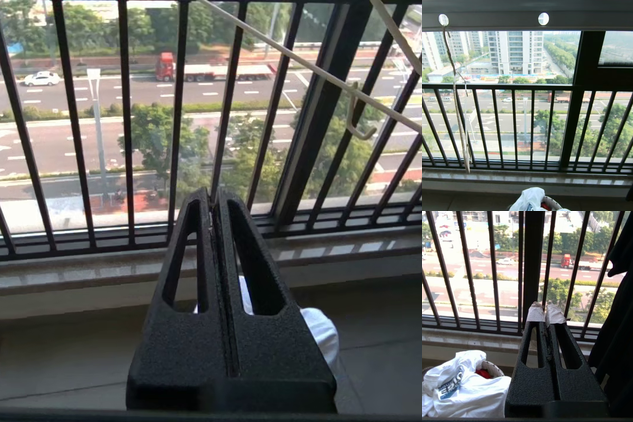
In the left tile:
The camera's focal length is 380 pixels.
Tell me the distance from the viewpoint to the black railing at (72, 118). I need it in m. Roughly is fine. 0.91 m
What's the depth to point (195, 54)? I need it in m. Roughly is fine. 0.89 m
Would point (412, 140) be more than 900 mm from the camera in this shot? yes
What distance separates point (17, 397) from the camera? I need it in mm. 1205 mm
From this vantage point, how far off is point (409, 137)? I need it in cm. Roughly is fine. 125 cm
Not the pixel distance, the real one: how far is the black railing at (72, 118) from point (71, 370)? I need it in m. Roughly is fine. 0.90 m
